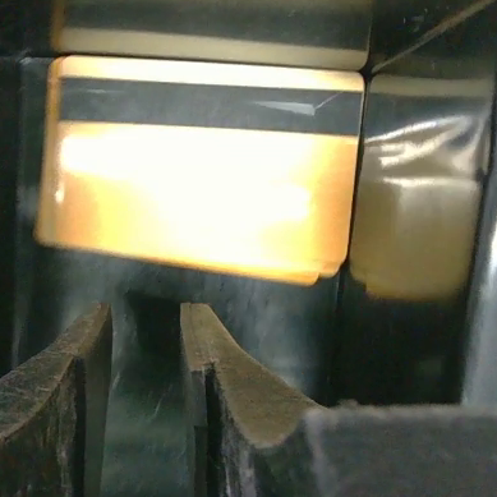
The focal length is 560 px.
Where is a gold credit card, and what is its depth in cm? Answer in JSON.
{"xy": [201, 168], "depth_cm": 16.2}
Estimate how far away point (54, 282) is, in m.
0.168
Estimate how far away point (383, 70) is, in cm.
14.4
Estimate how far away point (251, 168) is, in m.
0.161
